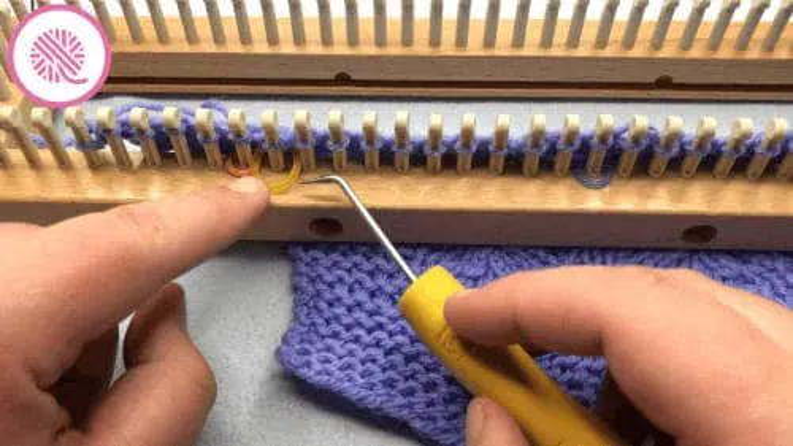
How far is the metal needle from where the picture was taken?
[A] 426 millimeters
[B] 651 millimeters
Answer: A
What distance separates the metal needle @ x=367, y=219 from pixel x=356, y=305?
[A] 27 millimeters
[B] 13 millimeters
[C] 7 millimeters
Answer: A
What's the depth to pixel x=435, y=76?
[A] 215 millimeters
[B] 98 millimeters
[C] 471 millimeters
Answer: C
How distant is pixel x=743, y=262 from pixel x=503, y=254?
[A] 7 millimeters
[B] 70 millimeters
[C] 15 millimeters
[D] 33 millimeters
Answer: B
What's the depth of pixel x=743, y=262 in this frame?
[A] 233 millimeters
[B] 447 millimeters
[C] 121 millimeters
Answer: B
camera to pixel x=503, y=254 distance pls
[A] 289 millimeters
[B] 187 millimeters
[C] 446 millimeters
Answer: C
